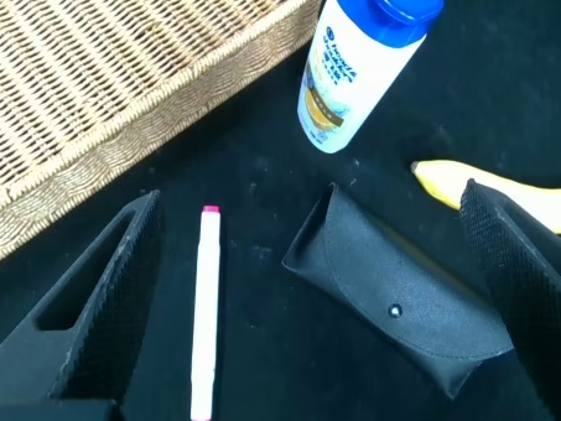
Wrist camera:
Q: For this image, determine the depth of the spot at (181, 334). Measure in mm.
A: ~286 millimetres
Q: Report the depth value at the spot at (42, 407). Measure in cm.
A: ~6.1 centimetres
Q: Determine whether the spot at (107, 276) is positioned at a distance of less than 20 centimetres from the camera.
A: Yes
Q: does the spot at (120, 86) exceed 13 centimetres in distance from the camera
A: Yes
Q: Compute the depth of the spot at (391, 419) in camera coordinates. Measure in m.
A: ~0.288 metres
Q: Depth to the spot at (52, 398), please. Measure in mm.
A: ~64 millimetres
